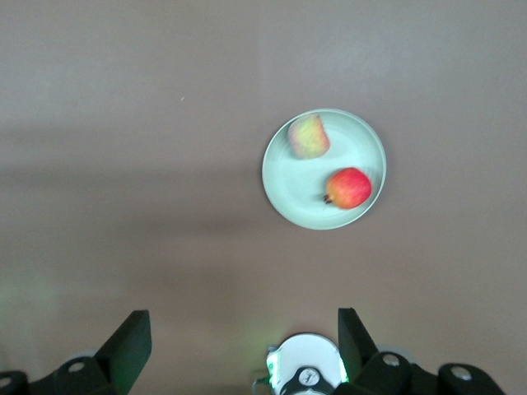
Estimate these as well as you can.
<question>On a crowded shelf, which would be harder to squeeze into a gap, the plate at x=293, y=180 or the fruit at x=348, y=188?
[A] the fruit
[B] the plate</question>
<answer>B</answer>
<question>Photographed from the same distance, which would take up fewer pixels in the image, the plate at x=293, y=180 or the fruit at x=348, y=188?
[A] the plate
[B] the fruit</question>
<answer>B</answer>
